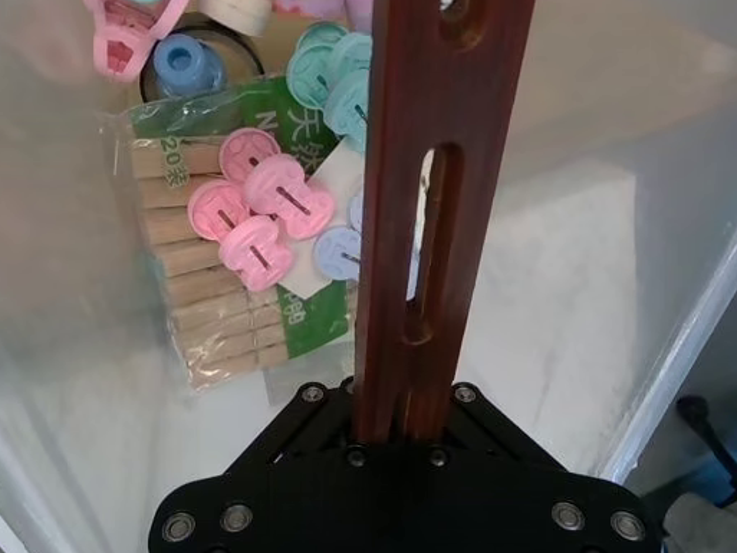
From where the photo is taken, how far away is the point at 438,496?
0.370 ft

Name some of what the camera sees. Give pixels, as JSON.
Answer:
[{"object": "pegs", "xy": [259, 256]}]

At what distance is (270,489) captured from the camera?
0.113m

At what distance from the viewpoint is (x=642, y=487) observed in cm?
150.6

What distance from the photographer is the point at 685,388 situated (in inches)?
54.19

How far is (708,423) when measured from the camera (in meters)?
1.392

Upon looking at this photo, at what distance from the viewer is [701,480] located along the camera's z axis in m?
1.562
